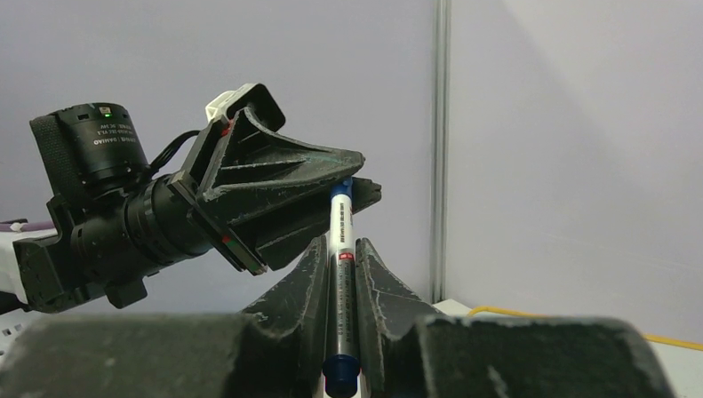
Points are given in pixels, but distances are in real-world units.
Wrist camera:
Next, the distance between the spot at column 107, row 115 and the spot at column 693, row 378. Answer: 0.546 m
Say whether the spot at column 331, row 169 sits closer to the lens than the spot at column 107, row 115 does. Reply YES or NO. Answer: YES
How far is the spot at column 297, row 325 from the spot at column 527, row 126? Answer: 0.810 m
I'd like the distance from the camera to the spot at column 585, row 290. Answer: 0.720 m
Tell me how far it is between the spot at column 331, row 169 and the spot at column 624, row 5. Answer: 0.664 m
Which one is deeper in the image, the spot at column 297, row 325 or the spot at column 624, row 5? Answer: The spot at column 624, row 5
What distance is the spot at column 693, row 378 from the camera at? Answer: 0.361 m
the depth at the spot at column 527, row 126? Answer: 0.772 m
